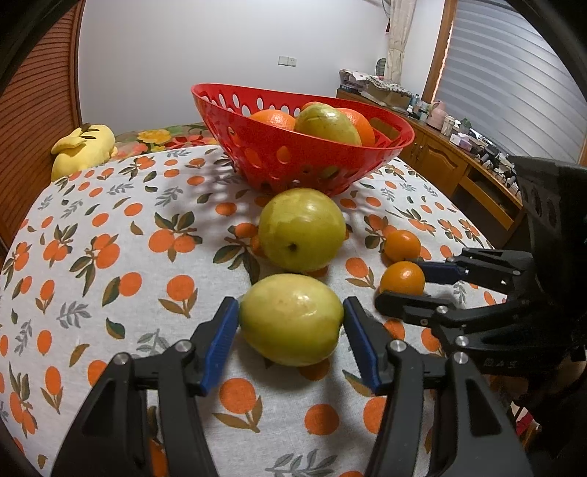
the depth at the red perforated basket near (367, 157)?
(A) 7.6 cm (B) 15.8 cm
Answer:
B
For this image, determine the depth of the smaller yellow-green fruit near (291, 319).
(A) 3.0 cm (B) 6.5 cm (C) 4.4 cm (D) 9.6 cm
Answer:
D
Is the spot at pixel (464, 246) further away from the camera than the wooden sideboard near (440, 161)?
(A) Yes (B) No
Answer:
B
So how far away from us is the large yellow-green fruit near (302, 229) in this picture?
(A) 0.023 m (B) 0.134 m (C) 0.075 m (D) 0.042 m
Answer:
B
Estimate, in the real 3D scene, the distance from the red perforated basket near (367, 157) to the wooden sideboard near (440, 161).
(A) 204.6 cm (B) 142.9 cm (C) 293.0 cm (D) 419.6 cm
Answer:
B
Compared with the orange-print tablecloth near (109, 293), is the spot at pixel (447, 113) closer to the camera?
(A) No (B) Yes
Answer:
A
